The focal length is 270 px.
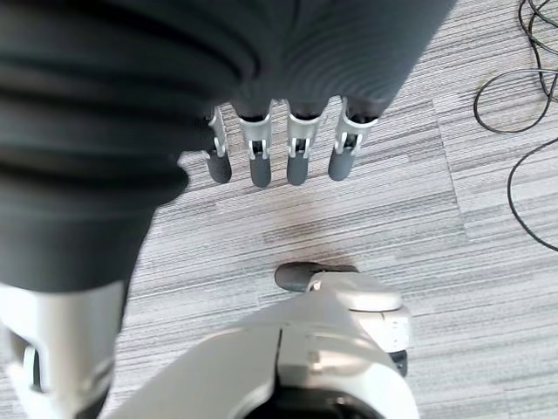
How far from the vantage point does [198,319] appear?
67.1cm

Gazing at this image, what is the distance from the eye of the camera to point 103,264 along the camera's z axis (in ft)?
0.338

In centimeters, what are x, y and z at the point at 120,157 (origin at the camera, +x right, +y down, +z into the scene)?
(-4.6, -2.1, 8.7)

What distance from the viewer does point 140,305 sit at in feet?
2.271

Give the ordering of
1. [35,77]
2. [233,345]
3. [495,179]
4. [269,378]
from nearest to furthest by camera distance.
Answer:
[35,77] < [269,378] < [233,345] < [495,179]

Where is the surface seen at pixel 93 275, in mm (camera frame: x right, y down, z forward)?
(-64, 20, 103)

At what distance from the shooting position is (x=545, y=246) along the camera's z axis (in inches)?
22.87

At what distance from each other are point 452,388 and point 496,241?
34.0cm

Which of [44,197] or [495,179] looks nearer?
[44,197]

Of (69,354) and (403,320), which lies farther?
(403,320)

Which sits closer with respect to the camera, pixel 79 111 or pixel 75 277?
pixel 79 111

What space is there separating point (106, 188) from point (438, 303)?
70.6cm

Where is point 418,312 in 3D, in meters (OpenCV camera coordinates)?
(0.340, 0.199, 0.618)

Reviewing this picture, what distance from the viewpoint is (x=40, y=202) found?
8.0 centimetres

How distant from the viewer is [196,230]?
66.9cm

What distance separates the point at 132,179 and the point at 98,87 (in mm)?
28

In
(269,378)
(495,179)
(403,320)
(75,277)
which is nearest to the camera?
(75,277)

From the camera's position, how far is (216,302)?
664 mm

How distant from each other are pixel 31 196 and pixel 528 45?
89.6 centimetres

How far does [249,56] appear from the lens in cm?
9.2

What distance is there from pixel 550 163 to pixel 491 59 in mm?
257

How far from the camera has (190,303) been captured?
0.673 m
